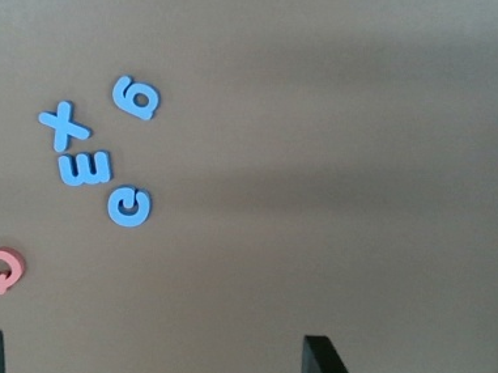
the curled blue letter at (131,204) width across: 1.3 inches
